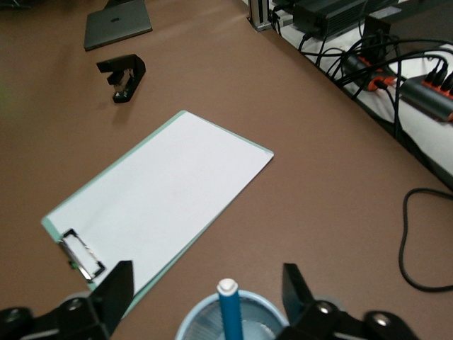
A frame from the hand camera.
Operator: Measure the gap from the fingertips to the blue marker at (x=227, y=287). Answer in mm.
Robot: 41 millimeters
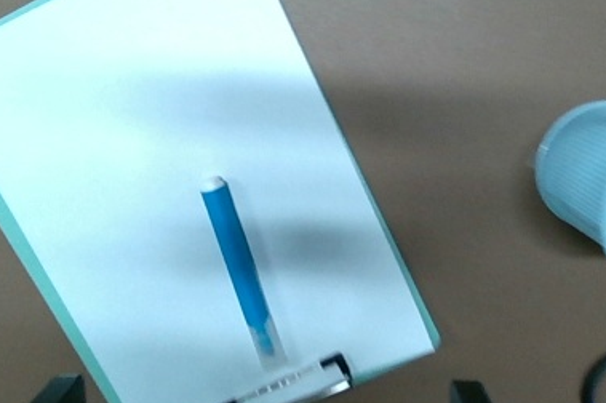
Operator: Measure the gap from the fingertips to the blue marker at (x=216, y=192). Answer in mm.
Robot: 223 millimeters
